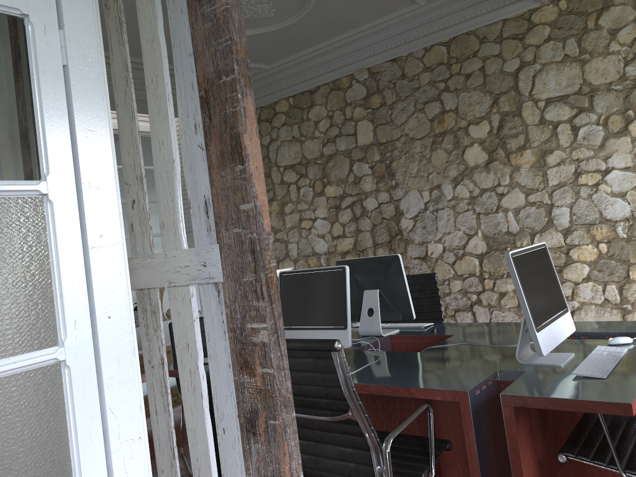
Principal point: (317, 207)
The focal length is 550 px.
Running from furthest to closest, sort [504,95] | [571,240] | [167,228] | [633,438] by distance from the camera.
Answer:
[504,95], [571,240], [633,438], [167,228]

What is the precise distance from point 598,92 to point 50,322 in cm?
354

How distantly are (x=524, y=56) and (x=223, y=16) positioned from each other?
2905 millimetres

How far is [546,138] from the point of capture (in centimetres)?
386

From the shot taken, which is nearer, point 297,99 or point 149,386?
point 149,386

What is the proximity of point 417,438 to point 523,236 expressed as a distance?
83.5 inches

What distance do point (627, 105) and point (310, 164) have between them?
2.66 metres

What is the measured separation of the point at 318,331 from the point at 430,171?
201 centimetres

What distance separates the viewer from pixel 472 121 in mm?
4184

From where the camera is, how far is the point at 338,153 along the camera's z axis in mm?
4988

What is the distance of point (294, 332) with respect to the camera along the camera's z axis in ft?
9.86

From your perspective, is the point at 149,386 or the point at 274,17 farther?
the point at 274,17

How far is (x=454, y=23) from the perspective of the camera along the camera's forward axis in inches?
165

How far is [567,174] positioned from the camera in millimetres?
3779

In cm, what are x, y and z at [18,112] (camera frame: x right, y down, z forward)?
(-77, -25, 142)

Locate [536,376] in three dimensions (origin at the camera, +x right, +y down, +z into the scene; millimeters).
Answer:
(843, 650, 2123)

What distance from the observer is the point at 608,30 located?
141 inches

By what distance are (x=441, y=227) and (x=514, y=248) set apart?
0.59m

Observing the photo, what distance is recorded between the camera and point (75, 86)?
153 centimetres

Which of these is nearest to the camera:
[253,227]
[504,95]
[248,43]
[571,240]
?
[253,227]

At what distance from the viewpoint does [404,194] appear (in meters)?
4.57

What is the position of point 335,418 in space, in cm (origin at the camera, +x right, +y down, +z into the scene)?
(6, 73, 190)

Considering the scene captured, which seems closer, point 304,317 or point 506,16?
point 304,317
